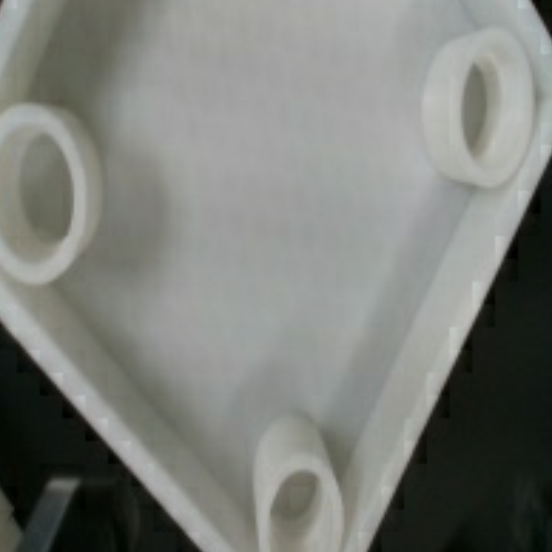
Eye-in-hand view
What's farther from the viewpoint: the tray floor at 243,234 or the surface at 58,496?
The tray floor at 243,234.

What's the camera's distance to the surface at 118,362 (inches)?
Around 7.2 in.

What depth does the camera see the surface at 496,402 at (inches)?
Around 8.2 in.

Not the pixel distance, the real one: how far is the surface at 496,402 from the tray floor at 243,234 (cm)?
Around 12.8 cm.

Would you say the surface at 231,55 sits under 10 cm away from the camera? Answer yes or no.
No.

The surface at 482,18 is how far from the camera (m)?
Around 0.177 m.

